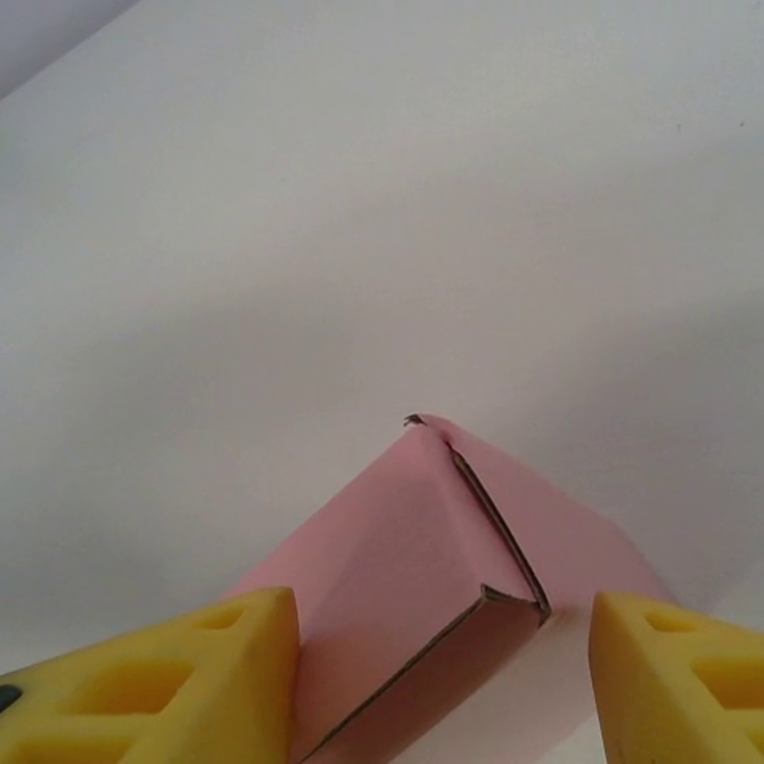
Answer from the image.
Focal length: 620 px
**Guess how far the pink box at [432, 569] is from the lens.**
Depth: 3.4 inches.

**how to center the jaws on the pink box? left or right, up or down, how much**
Slide 0.1 inches to the left and 0.4 inches up.

